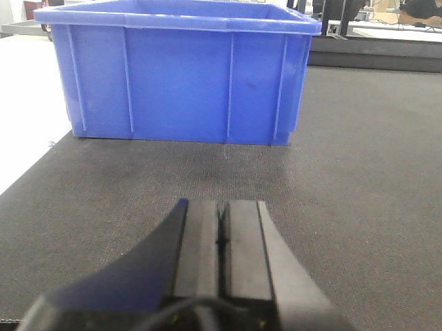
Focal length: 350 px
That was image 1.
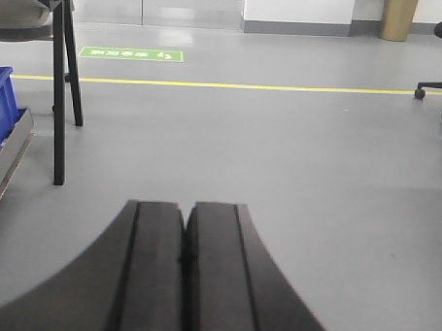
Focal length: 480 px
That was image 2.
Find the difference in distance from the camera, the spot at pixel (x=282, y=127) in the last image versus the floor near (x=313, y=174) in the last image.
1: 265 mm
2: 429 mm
2: 429 mm
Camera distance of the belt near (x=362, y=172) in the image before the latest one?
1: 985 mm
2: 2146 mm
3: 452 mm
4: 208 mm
3: 452 mm
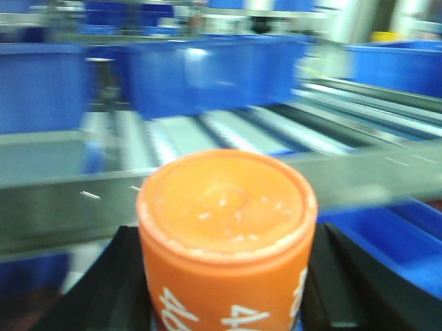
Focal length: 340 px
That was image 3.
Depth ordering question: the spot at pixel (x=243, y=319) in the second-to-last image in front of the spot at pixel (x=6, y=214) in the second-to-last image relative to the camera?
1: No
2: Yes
2: Yes
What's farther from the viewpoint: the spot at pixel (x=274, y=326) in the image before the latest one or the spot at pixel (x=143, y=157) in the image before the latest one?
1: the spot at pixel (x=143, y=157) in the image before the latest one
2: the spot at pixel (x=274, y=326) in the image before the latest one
1: the spot at pixel (x=143, y=157) in the image before the latest one
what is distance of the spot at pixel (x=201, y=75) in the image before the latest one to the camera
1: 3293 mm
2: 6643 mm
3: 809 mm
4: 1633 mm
1: 3293 mm
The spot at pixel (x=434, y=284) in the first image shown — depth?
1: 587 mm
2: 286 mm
2: 286 mm
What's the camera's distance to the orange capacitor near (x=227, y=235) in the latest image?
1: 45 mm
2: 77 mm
2: 77 mm
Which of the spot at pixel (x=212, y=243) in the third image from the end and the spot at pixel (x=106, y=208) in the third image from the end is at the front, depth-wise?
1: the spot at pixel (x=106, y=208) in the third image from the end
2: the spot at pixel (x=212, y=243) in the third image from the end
2: the spot at pixel (x=212, y=243) in the third image from the end
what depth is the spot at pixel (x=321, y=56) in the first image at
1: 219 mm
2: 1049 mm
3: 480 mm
2: 1049 mm
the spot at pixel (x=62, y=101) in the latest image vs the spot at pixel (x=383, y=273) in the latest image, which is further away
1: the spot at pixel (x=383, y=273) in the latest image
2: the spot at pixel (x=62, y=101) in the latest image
2: the spot at pixel (x=62, y=101) in the latest image
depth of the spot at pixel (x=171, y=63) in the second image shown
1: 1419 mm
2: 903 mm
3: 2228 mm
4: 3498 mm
4: 3498 mm
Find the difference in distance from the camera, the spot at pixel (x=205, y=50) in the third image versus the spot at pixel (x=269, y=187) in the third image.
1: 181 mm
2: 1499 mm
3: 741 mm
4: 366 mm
3: 741 mm
